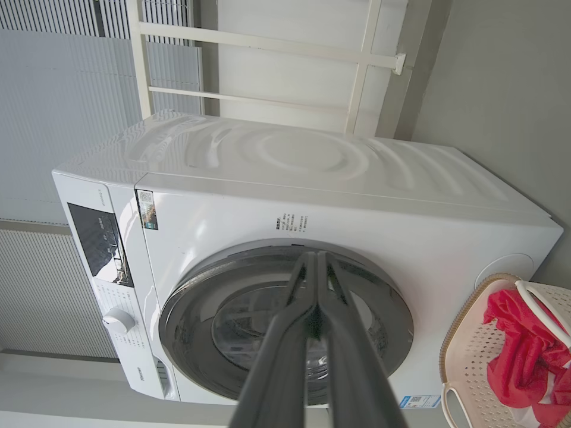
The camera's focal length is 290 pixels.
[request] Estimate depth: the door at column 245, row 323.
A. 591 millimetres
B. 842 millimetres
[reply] A
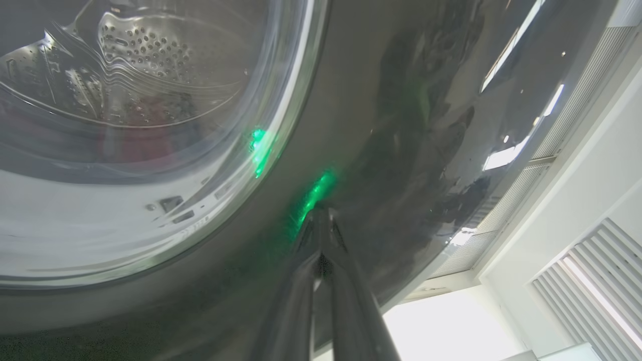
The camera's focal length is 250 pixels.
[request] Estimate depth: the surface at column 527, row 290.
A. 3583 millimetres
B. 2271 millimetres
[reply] B
